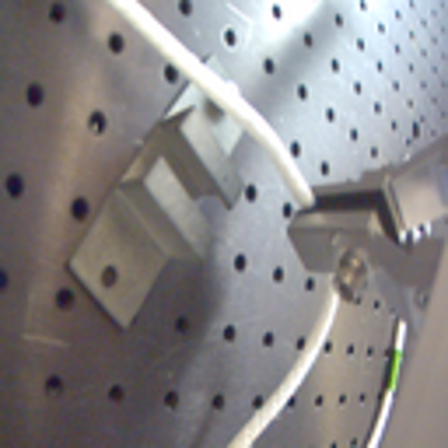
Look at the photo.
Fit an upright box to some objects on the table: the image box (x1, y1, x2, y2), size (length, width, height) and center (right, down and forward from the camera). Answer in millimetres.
- gray metal bracket: [70, 84, 242, 329], [76, 28, 27], [-17, -9, 125] mm

